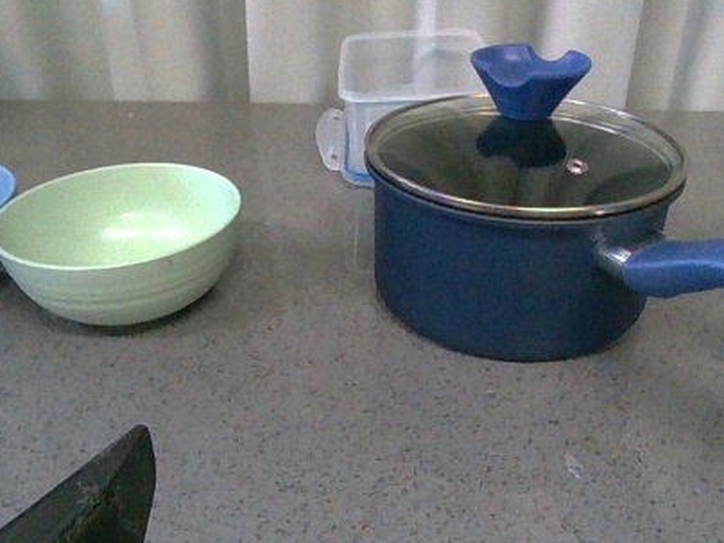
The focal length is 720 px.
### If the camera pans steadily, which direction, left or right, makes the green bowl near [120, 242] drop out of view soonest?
right

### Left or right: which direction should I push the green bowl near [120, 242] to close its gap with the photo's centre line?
right

